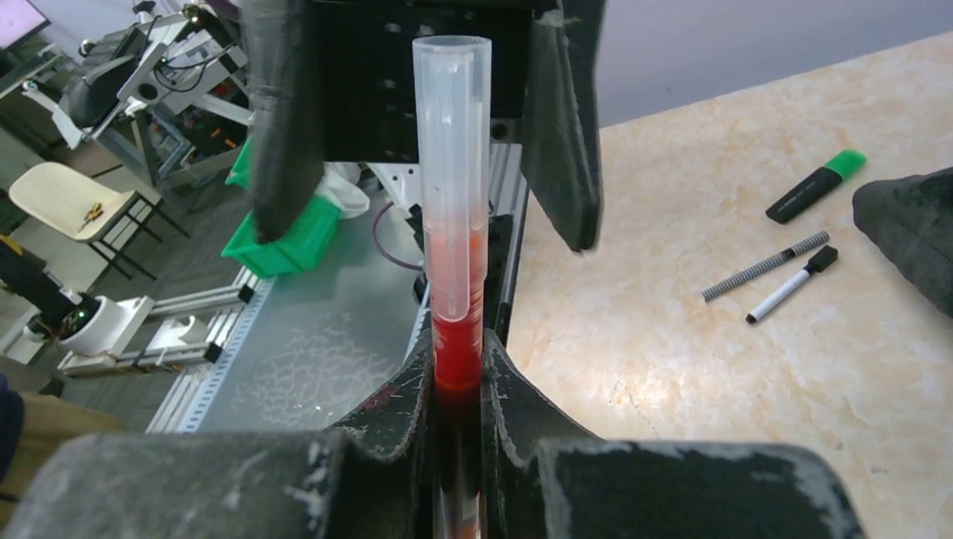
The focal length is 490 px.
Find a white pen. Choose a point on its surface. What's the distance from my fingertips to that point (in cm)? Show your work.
Where the fingertips would meet: at (463, 340), depth ≈ 14.9 cm
White pen: at (825, 257), depth ≈ 44.4 cm
Ahead = object depth - fingertip depth = 44.4 - 14.9 = 29.5 cm
Right of the fingertips ≈ 32.6 cm
Down from the fingertips ≈ -3.5 cm
Straight-line distance = sqrt(ahead^2 + right^2 + down^2) = sqrt(29.5^2 + 32.6^2 + (-3.5)^2) = 44.1 cm
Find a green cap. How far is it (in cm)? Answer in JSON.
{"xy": [849, 160], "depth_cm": 49.5}
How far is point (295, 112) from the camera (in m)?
0.119
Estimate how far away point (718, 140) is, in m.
0.613
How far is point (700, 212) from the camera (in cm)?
55.6
